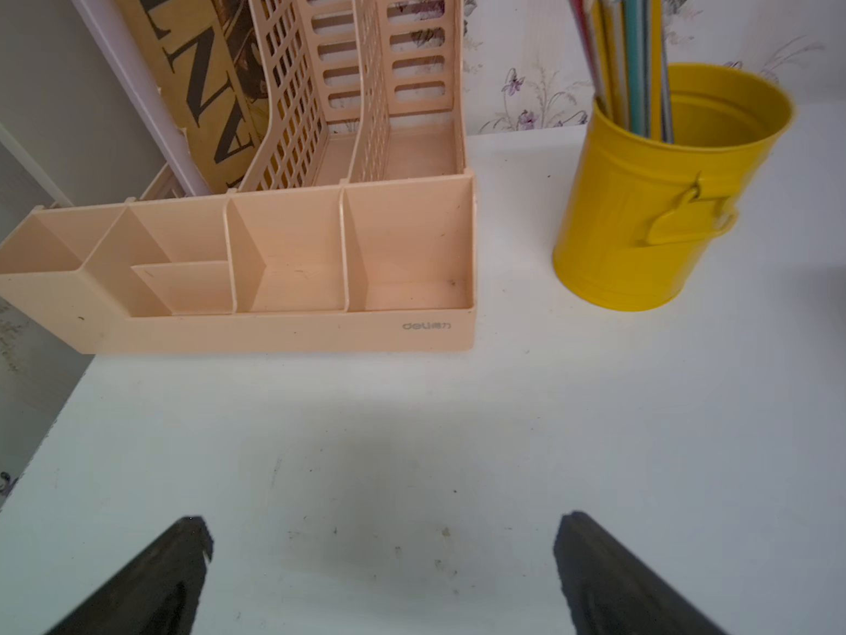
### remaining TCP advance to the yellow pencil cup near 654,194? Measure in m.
Still 0.144m.

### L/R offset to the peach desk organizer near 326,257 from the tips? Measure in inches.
1.7in left, roughly.

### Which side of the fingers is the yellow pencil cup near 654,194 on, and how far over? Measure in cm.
Estimate: 14.6cm right.

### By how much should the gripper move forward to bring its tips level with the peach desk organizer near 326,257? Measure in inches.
Around 8.1in forward.

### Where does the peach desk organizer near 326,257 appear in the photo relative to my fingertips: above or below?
The peach desk organizer near 326,257 appears above the fingertips in the photo.

